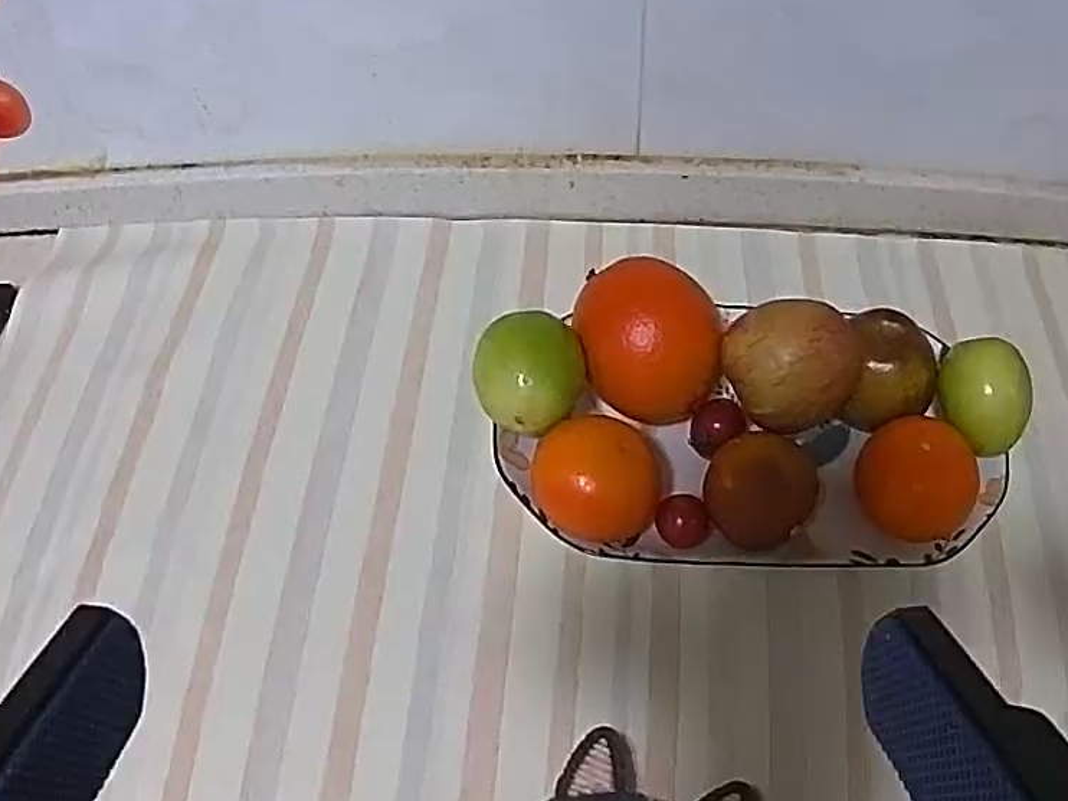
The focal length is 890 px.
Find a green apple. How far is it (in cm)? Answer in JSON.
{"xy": [528, 372], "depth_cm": 42.0}
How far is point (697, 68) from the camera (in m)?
0.49
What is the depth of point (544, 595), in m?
0.42
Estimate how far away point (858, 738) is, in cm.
36.4
